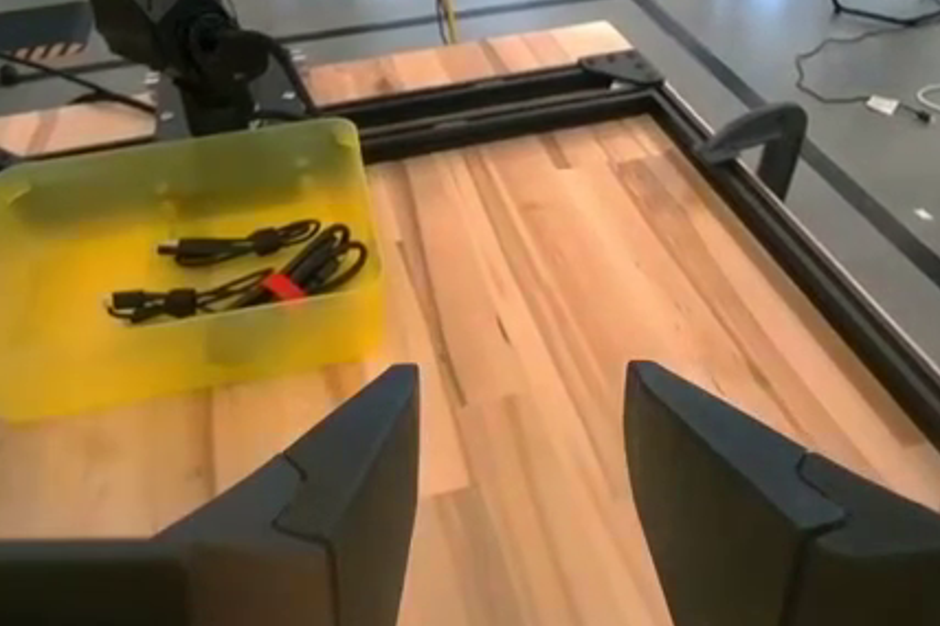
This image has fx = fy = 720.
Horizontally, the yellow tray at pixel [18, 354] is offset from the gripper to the left.
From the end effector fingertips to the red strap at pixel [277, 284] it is 37 centimetres.
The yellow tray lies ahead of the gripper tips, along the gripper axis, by 24 centimetres.
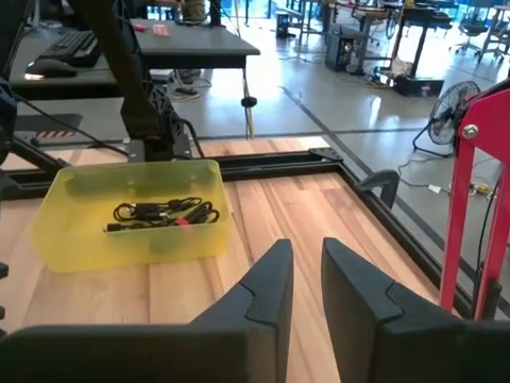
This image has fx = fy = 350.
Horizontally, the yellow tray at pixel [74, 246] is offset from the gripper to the left.
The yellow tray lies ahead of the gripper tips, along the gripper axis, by 28 centimetres.
